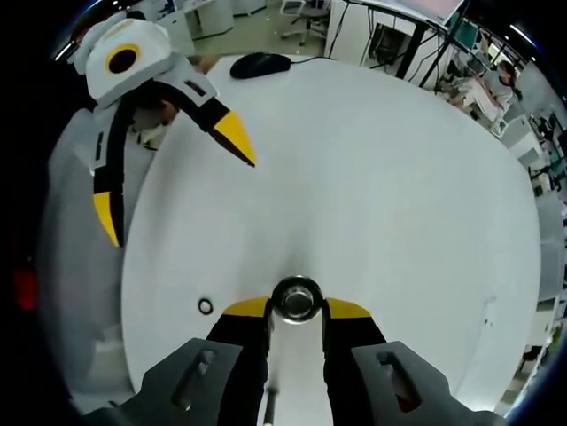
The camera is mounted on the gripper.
less depth (the black computer mouse @ x=262, y=63 vs the spot at x=399, y=329) - The spot at x=399, y=329
distant one of the spot at x=306, y=343, the washer @ x=296, y=299 - The spot at x=306, y=343
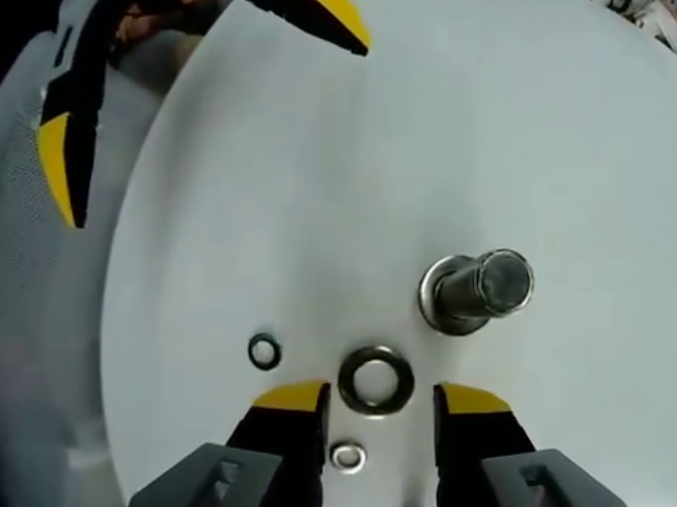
less depth (the large steel bolt @ x=478, y=289 vs the large steel washer @ x=374, y=379) - The large steel bolt
distant one of the spot at x=494, y=157, the spot at x=364, y=496 - The spot at x=494, y=157
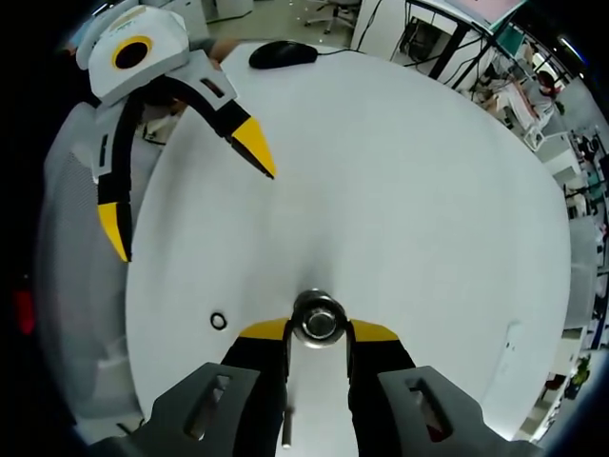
less depth (the spot at x=412, y=149 vs the large upright bolt @ x=319, y=319) - The large upright bolt @ x=319, y=319
